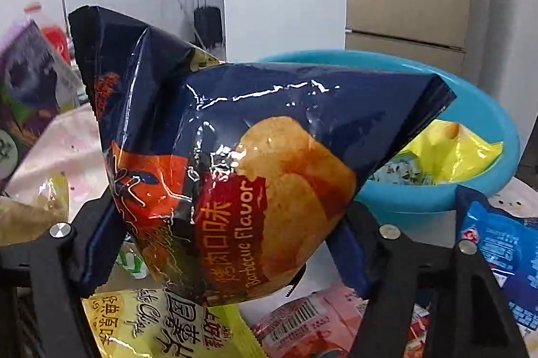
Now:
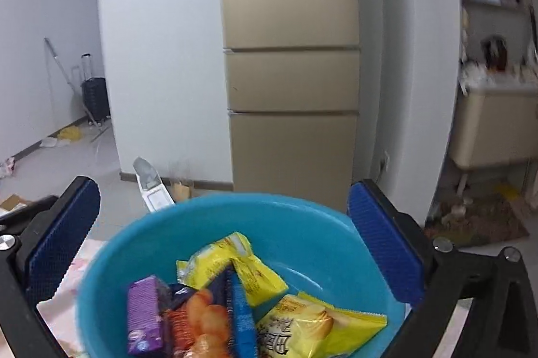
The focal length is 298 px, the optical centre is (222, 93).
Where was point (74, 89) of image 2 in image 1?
[186, 14]
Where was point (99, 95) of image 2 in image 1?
[210, 23]
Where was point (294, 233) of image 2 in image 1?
hidden
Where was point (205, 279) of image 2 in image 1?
hidden
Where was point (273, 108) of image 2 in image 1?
[388, 32]
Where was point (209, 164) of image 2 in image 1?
hidden
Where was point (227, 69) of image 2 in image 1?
out of view
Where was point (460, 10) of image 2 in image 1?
out of view
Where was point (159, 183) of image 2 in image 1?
hidden
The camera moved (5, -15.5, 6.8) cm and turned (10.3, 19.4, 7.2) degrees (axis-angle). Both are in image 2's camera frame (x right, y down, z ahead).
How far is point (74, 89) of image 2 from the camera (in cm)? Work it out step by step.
Match in image 1: (186, 14)
Lens distortion: too large to triangulate
Estimated depth ≈ 312.9 cm
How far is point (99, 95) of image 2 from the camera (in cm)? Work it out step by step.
Match in image 1: (210, 23)
Lens distortion: too large to triangulate
Estimated depth ≈ 319.8 cm
